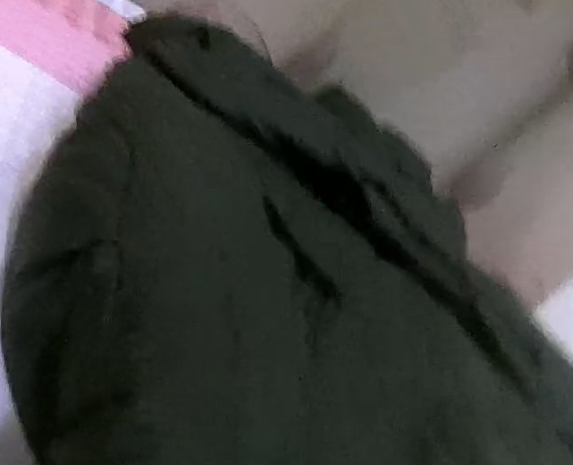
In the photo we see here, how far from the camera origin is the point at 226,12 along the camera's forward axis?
0.711 m

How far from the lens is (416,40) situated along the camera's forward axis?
2.347 ft

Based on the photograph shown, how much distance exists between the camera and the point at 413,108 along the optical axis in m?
0.760

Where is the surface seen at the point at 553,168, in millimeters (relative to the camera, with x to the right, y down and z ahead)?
(333, -90, 791)

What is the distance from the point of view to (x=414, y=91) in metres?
0.749

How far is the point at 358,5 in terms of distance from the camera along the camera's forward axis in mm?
700

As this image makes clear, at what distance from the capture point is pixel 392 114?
760mm

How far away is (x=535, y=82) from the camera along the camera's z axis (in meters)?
0.758

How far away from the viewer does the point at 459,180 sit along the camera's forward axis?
0.816 m

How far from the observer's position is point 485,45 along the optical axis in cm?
72.4
